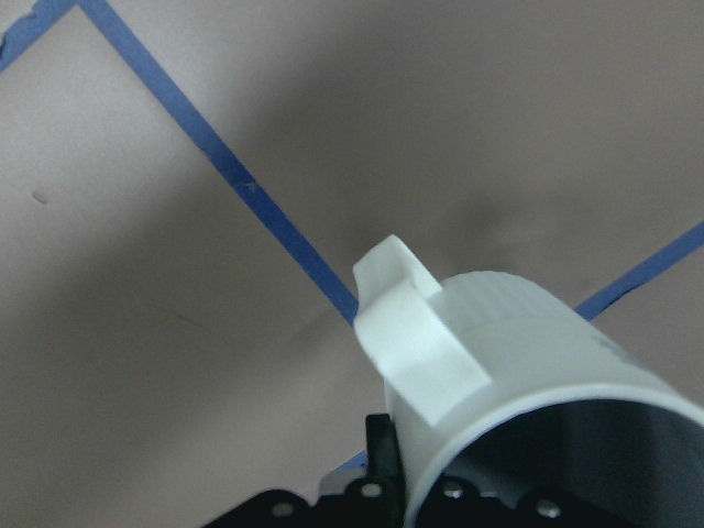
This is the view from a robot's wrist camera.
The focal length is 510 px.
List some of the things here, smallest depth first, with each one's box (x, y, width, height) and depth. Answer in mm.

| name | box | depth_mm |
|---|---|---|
| blue tape | [0, 0, 77, 73] | 202 |
| blue tape | [78, 0, 280, 323] | 218 |
| blue tape | [575, 222, 129, 98] | 232 |

